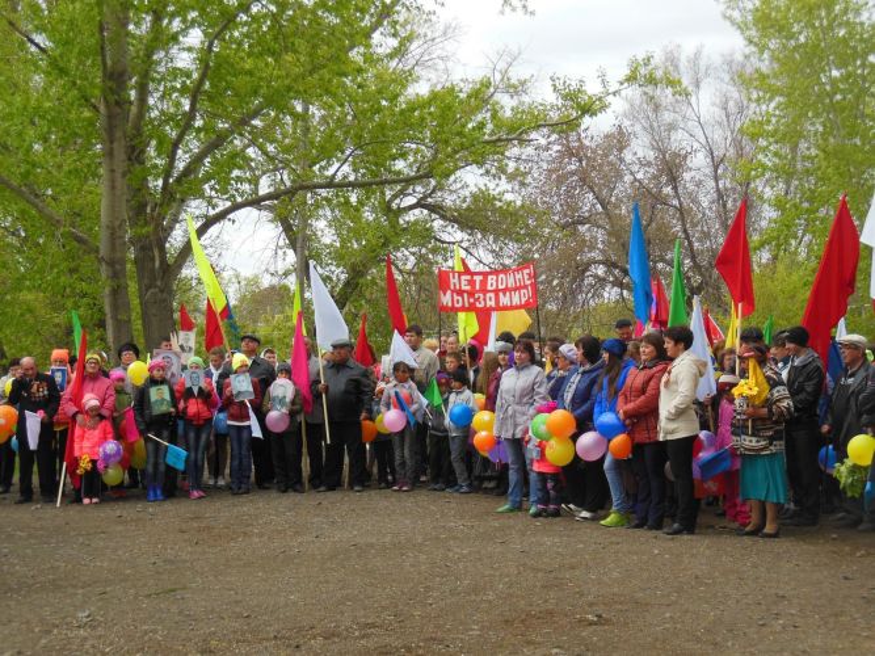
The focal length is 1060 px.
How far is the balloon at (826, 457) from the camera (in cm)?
1023.8
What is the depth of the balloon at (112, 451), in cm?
1242.6
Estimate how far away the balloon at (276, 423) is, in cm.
1309.4
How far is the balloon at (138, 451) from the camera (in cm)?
1314.1
